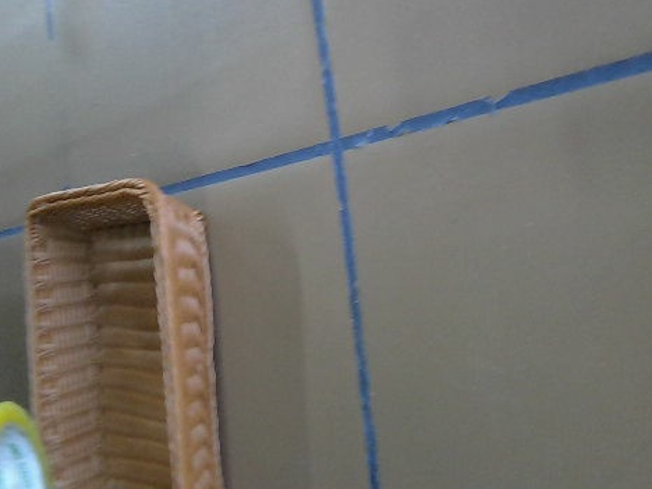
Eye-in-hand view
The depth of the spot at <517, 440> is 40.3 cm.
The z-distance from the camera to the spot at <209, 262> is 58.7 cm.
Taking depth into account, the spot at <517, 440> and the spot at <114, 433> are 45.1 cm apart.
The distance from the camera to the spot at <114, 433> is 69.0 cm.
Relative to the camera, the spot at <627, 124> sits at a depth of 34.5 cm.
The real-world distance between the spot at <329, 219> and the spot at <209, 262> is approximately 14.9 cm.
